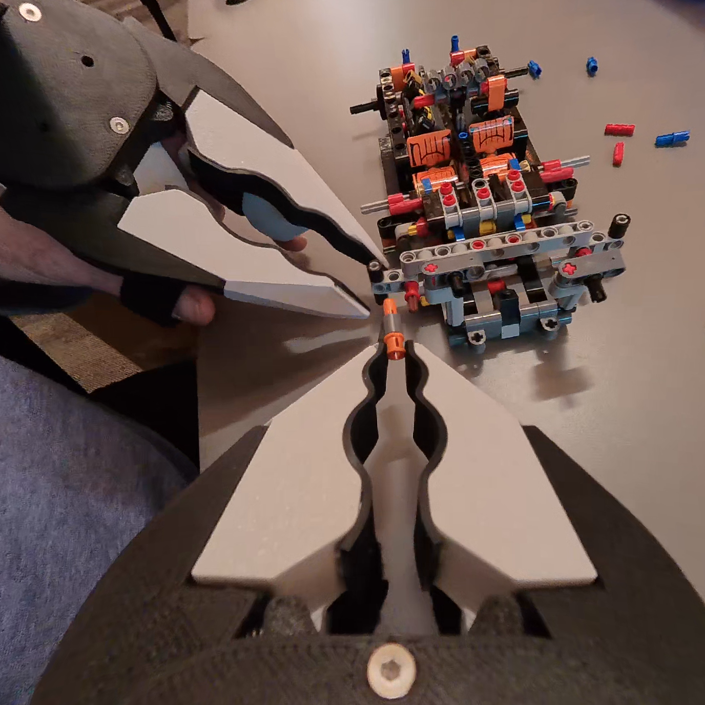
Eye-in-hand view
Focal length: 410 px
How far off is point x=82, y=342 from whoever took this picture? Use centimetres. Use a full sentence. From the viewpoint of this photo, point x=82, y=342 is 138.5 centimetres away.
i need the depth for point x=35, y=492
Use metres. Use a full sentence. From where the picture was taken, point x=35, y=492 is about 0.155 metres away.
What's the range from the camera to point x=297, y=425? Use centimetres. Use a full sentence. Measured from the camera, point x=297, y=425 is 9.5 centimetres away.
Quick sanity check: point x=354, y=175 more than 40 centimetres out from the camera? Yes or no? no
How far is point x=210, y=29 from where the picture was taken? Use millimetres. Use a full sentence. Point x=210, y=29 is at a depth of 488 millimetres.
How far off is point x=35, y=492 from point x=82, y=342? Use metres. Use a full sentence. Measured point to point, point x=82, y=342 and point x=35, y=492 are 1.420 metres apart.
